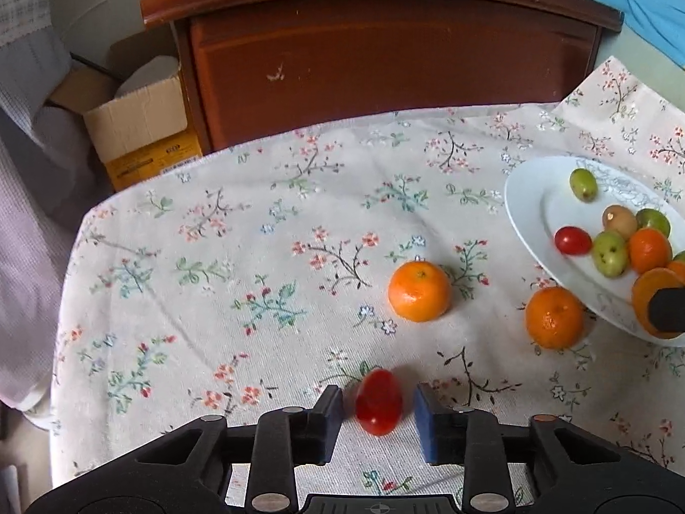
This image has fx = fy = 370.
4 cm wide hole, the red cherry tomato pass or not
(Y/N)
Y.

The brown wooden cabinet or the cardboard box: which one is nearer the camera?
brown wooden cabinet

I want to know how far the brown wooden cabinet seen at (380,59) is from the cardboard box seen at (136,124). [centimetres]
28.0

